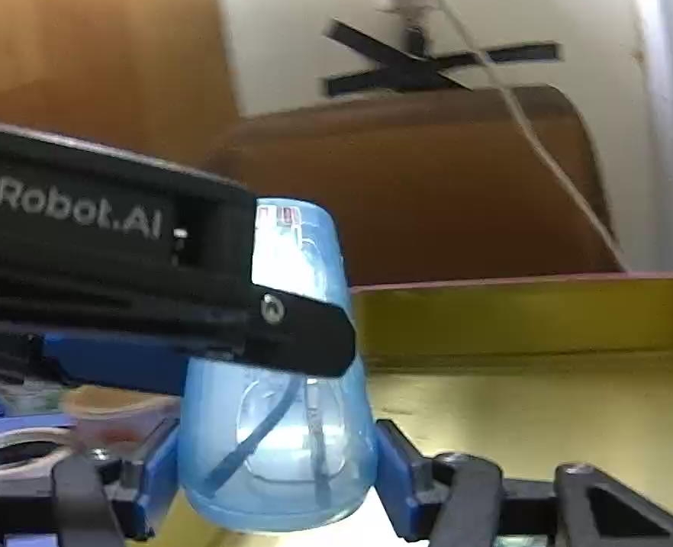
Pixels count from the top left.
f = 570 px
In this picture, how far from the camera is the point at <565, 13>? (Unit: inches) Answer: 18.5 in
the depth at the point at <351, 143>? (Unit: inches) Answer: 18.3 in
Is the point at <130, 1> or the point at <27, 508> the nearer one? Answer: The point at <27, 508>
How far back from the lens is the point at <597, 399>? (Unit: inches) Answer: 13.1 in
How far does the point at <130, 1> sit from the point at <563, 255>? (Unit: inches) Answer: 17.5 in
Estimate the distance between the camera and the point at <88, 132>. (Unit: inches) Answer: 18.9 in
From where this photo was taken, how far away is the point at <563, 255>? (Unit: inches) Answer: 18.3 in
